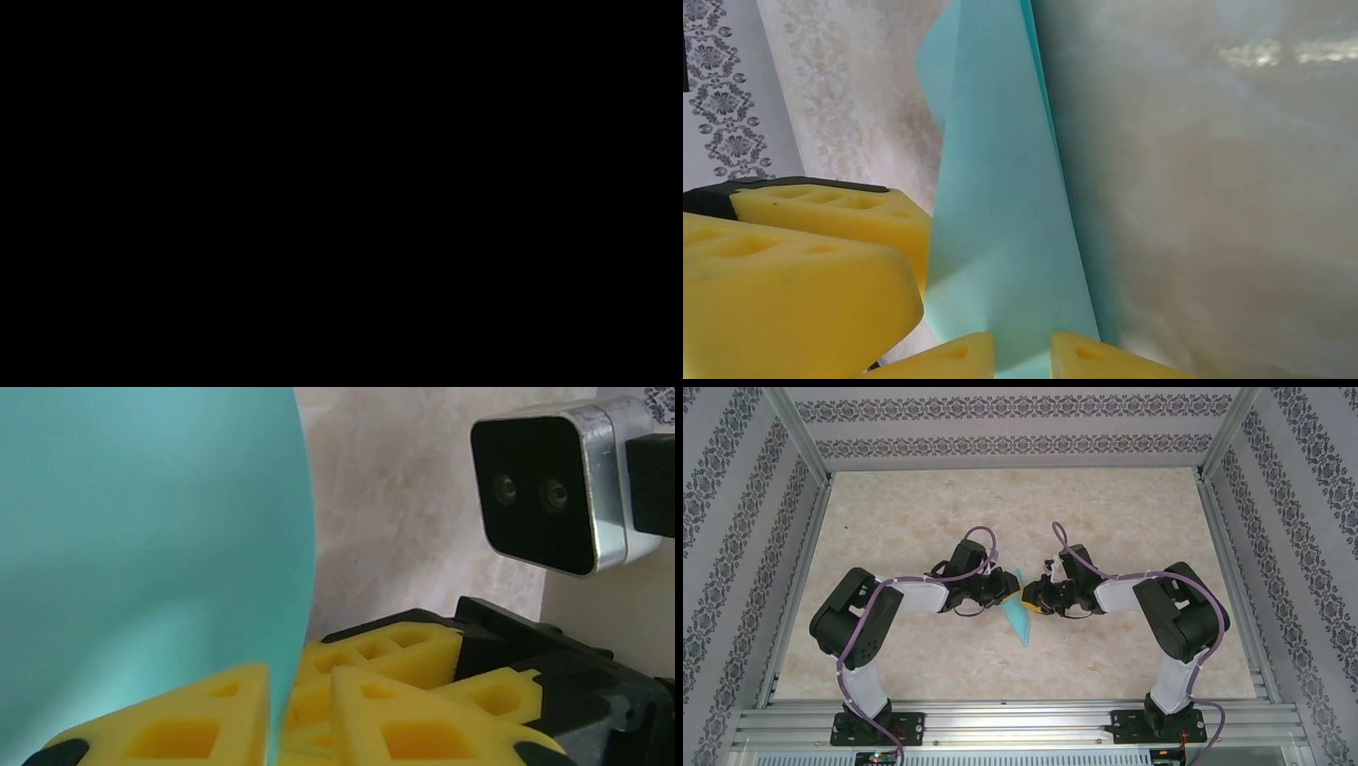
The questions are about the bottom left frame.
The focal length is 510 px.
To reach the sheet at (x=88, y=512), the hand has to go left.
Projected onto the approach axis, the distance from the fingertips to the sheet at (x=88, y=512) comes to 0.6in.
